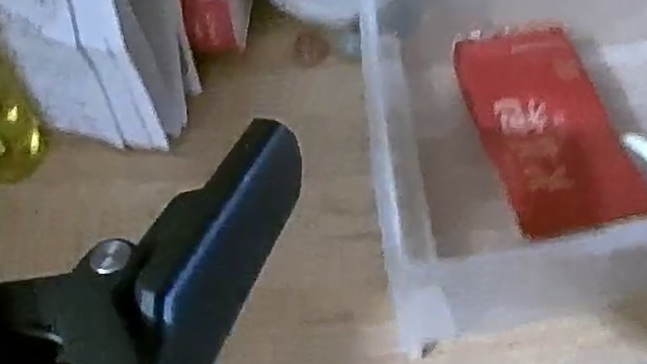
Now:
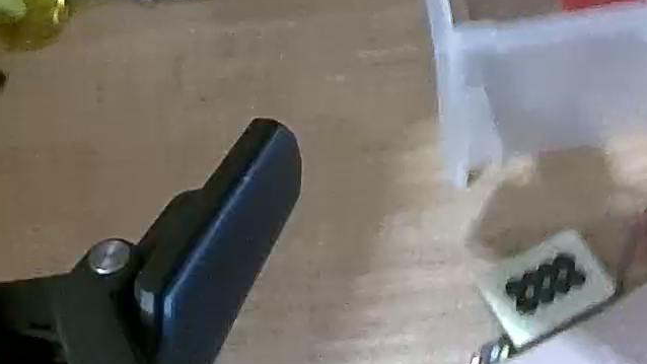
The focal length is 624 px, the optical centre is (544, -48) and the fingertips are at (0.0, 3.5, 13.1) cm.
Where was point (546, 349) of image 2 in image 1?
out of view
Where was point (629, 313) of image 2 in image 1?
out of view
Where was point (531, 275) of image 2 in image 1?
out of view
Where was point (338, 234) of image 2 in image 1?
out of view
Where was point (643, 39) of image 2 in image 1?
[584, 235]
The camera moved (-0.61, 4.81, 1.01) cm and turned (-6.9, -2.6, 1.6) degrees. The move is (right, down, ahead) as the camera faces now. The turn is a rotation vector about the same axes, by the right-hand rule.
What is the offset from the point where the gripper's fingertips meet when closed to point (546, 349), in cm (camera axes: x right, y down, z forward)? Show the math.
Same point in image 1: out of view, so can't triangulate
Depth by eye ≈ 15.4 cm
Right of the camera ≈ 0.0 cm
Down from the camera ≈ 11.5 cm
Offset = (right, down, depth) − fingertips = (0.0, 11.5, 15.4) − (0.0, 3.5, 13.1) = (0.0, 8.0, 2.3) cm
Would the fingertips close on that exact spot? no
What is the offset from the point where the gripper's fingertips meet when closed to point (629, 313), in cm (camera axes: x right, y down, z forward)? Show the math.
Same point in image 1: out of view, so can't triangulate
Depth by eye ≈ 16.2 cm
Right of the camera ≈ 2.5 cm
Down from the camera ≈ 10.8 cm
Offset = (right, down, depth) − fingertips = (2.5, 10.8, 16.2) − (0.0, 3.5, 13.1) = (2.5, 7.3, 3.1) cm
Would the fingertips close on that exact spot? no
